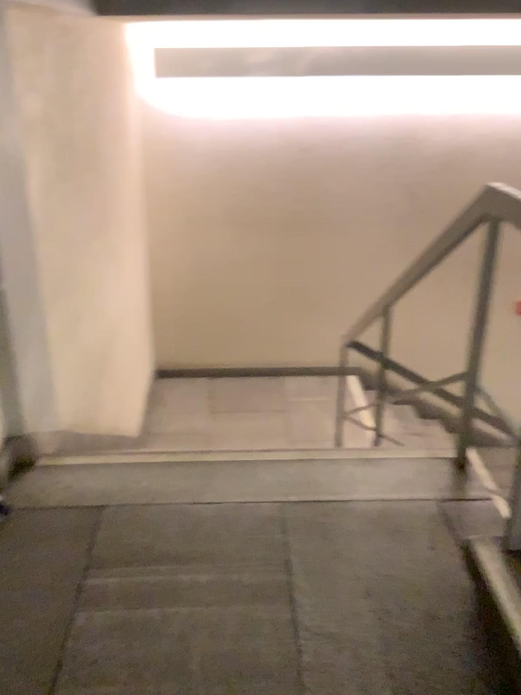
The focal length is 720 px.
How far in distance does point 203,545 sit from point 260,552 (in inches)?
6.6

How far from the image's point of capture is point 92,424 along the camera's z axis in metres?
3.39

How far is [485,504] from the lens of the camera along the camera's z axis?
2.26 meters

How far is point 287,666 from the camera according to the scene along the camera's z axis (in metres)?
1.65

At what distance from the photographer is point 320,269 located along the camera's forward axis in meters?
3.55

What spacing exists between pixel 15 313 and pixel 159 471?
70 centimetres

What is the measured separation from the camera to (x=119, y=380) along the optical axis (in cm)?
354

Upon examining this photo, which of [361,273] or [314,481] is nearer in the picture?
[314,481]

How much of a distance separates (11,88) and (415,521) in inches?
68.7

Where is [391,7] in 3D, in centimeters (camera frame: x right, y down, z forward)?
(73, -189, 407)

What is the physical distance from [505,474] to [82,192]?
2042 millimetres

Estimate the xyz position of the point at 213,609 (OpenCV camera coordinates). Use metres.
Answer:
(-0.12, 0.67, 1.82)

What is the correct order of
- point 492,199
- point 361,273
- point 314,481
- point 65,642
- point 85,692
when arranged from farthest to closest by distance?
1. point 361,273
2. point 314,481
3. point 492,199
4. point 65,642
5. point 85,692

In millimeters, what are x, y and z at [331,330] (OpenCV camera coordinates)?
(353, -86, 3618)

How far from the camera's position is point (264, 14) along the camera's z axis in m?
4.08

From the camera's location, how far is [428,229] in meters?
2.79

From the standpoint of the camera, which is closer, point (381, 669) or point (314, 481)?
point (381, 669)

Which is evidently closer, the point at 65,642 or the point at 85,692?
the point at 85,692

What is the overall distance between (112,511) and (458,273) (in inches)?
63.8

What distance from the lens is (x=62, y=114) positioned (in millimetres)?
2584

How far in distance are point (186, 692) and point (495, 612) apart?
76cm

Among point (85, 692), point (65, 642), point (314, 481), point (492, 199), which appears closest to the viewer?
point (85, 692)

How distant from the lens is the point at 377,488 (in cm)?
235
